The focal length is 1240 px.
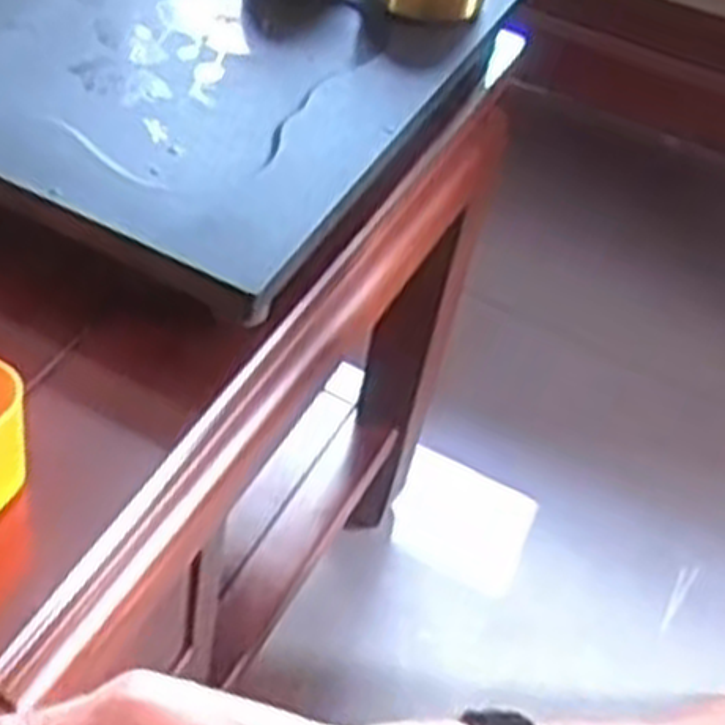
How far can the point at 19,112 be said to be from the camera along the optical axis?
2.174 feet

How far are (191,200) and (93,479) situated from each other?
0.493ft

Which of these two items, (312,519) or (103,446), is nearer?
(103,446)

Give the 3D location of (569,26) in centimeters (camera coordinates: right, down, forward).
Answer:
(22.0, -36.0, 132.4)

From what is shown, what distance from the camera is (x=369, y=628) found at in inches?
45.75

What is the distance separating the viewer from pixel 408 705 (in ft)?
3.494

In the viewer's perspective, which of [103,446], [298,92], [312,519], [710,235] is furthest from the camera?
[710,235]

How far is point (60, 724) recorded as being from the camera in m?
0.341

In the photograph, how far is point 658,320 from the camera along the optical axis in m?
1.436

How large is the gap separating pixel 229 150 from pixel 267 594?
42.8 centimetres

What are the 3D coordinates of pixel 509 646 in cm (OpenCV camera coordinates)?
(13.0, 25.4, 116.0)

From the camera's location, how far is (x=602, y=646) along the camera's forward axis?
3.824 ft

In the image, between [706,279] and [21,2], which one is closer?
[21,2]

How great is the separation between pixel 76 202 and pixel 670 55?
2.830 ft

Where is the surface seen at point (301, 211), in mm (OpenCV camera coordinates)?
(-32, -78, 637)

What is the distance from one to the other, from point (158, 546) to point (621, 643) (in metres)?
0.626

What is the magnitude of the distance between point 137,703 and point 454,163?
0.599 meters

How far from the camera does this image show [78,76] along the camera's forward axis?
2.300ft

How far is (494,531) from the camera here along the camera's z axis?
5.783 ft

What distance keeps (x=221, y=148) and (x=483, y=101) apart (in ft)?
0.906

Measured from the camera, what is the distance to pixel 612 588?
1211mm

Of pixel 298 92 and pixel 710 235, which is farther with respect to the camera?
pixel 710 235

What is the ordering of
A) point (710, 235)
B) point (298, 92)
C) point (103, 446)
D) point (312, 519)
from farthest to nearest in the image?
point (710, 235)
point (312, 519)
point (298, 92)
point (103, 446)
